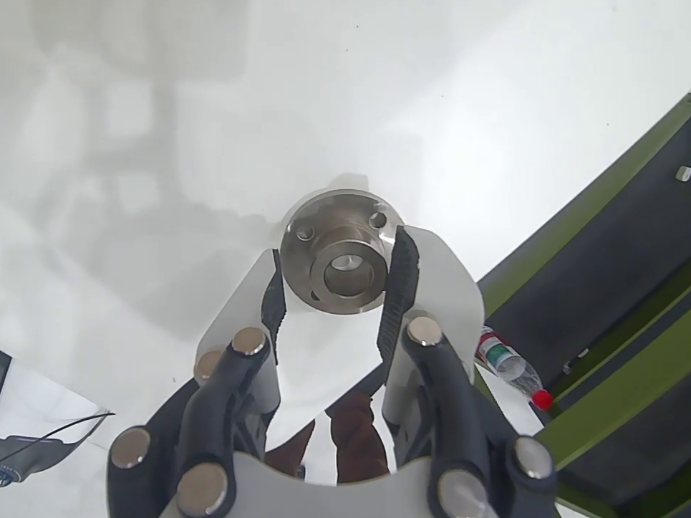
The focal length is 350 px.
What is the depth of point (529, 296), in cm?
73.7
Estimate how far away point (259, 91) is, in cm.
12.7
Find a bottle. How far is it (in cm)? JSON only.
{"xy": [494, 353], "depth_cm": 70.6}
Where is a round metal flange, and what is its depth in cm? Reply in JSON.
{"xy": [339, 240], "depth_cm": 12.4}
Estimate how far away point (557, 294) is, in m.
0.740
